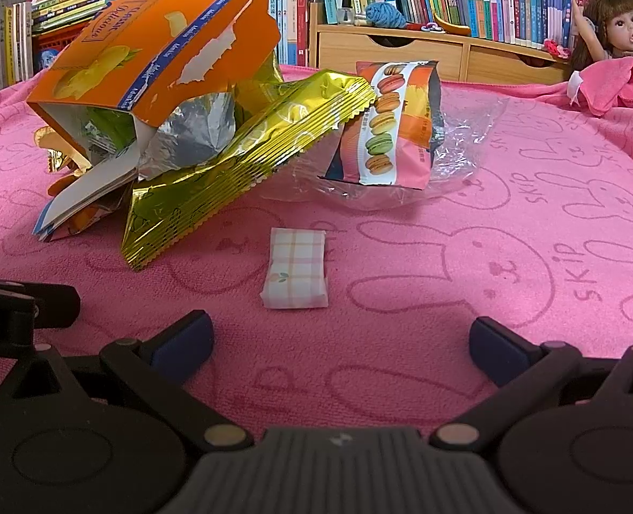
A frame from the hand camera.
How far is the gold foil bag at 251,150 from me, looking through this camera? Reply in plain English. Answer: Roughly 16.9 centimeters from the viewpoint.
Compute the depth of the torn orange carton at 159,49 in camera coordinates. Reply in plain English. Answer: 16.2 centimeters, roughly.
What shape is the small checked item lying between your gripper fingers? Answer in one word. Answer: Rectangular
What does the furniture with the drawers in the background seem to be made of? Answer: Light-coloured wood
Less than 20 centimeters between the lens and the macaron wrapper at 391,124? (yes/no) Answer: Yes.
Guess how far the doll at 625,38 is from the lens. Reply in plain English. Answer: Maybe 37.2 centimeters.
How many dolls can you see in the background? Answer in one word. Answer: One
